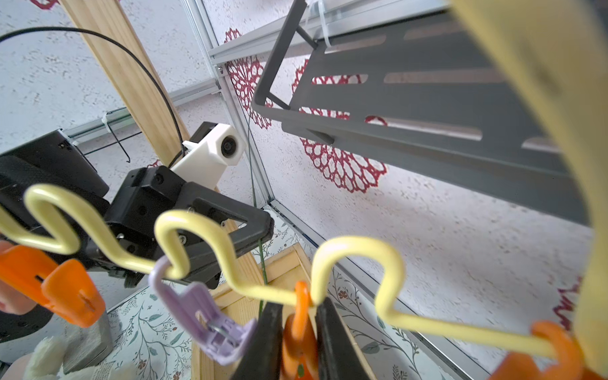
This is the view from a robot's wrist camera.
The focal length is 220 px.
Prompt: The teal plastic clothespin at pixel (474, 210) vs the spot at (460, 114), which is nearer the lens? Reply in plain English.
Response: I can't see the teal plastic clothespin here.

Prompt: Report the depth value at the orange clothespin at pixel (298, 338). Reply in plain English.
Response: 7.3 cm or so.

